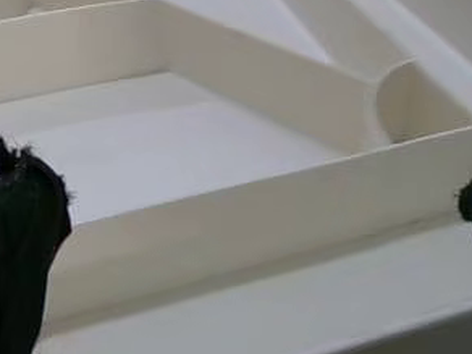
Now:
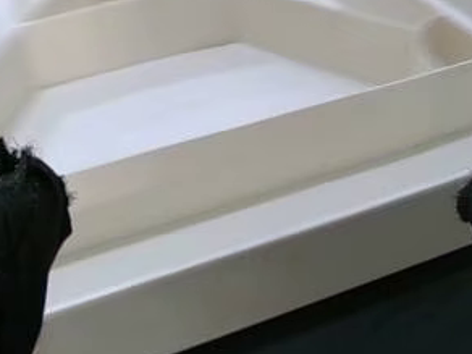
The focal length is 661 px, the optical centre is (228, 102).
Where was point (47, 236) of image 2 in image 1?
on the gripper
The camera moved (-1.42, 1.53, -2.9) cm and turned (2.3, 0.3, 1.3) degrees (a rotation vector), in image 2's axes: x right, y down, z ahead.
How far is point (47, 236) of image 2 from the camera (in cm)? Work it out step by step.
In image 1: it moves with the camera, so can't triangulate
Depth ≈ 9.7 cm
